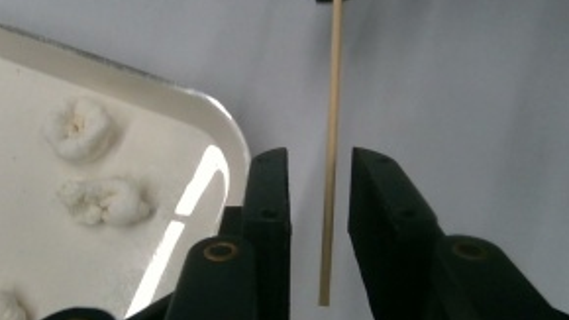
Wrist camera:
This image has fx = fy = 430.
What's the grasp width for the cotton ball at pixel (79, 122)?
(1) 21 mm
(2) 10 mm
1

Find the distance between the cotton ball at pixel (79, 122) and the camera.
(1) 145 mm
(2) 49 mm
(3) 101 mm
(4) 70 mm
1

